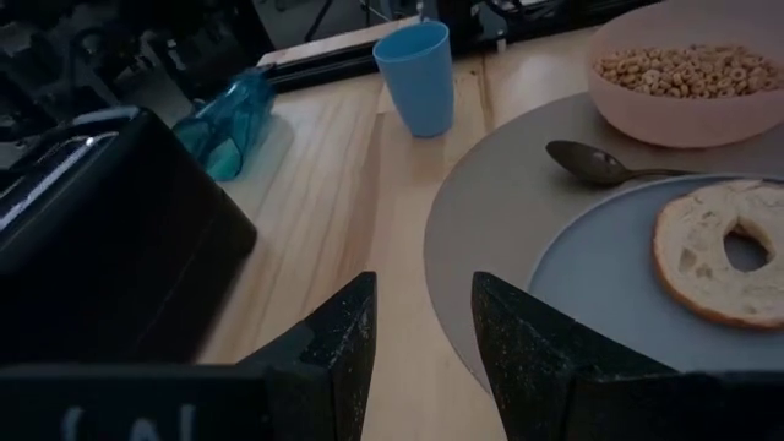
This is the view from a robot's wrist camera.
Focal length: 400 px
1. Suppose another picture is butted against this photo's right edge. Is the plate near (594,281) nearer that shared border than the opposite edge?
yes
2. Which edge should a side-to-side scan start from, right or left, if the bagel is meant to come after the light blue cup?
left
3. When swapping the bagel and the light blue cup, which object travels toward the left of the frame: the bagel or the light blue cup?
the bagel
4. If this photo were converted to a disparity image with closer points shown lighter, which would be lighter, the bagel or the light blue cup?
the bagel
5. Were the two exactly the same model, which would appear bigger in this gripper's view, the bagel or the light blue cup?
the bagel
